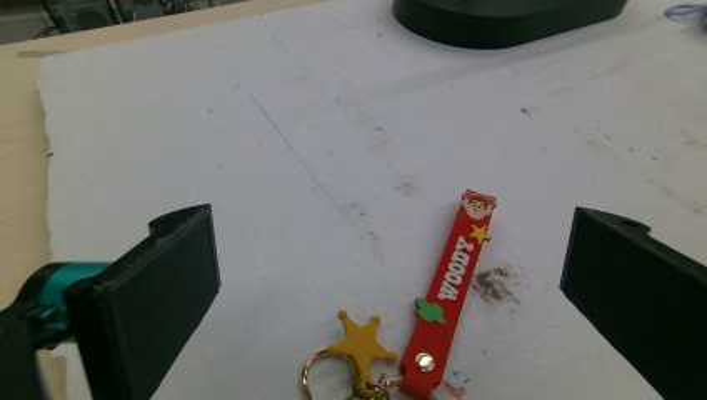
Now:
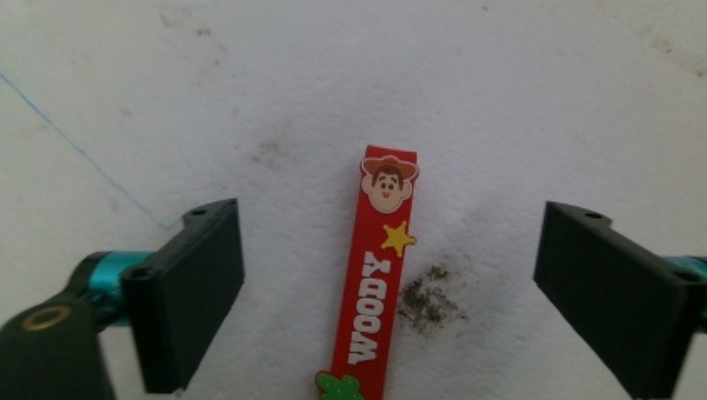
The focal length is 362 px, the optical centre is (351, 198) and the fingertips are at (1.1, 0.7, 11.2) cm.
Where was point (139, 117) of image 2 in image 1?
[337, 156]
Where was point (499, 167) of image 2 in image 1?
[548, 227]
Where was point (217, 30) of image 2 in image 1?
[387, 130]
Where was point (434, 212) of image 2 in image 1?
[502, 240]
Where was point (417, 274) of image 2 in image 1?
[487, 269]
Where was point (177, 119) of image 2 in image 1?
[357, 161]
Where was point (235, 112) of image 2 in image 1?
[390, 165]
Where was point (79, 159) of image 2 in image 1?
[301, 167]
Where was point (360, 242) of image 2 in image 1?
[456, 231]
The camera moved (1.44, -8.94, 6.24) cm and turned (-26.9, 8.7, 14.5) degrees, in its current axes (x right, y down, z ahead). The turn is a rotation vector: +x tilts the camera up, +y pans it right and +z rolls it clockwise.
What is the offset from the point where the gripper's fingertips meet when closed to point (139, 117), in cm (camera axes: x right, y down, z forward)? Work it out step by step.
Match in image 1: (337, 156)
Lens distortion: small
Corrected for the turn = (337, 156) rotated by (26.9, -8.7, -14.5) degrees = (235, -29)
Parallax in y = -29 - 117 = -146 px
Pixels from centre = -29 - 198 = -227 px
Depth = (focal length * move down - pixels from centre * move ahead) / parallax = (362 * (-8.94) - (-227) * 6.24) / (-146) = (-3236.28 - (-1416.48)) / (-146) = -1819.8 / (-146) = 12.5 cm
Right of the camera = (x - centre x) * depth / focal length = (139 - 351) * 12.5 / 362 = -7.3 cm
Down from the camera = (y - centre y) * depth / focal length = (117 - 198) * 12.5 / 362 = -2.8 cm
From the fingertips = (right, down, depth) - fingertips = (-7.3, -2.8, 12.5) - (1.1, 0.7, 11.2) = (-8.4, -3.5, 1.3) cm
Between the fingers? no
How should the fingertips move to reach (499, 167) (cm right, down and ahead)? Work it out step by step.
Match in image 1: (548, 227)
Lens distortion: small
Corrected for the turn = (548, 227) rotated by (26.9, -8.7, -14.5) degrees = (477, 8)
Parallax in y = 8 - 167 = -159 px
Pixels from centre = 8 - 198 = -190 px
Depth = (focal length * move down - pixels from centre * move ahead) / parallax = (362 * (-8.94) - (-190) * 6.24) / (-159) = (-3236.28 - (-1185.6)) / (-159) = -2050.68 / (-159) = 12.9 cm
Right of the camera = (x - centre x) * depth / focal length = (499 - 351) * 12.9 / 362 = 5.3 cm
Down from the camera = (y - centre y) * depth / focal length = (167 - 198) * 12.9 / 362 = -1.1 cm
From the fingertips = (right, down, depth) - fingertips = (5.3, -1.1, 12.9) - (1.1, 0.7, 11.2) = (4.2, -1.8, 1.7) cm
Between the fingers? no
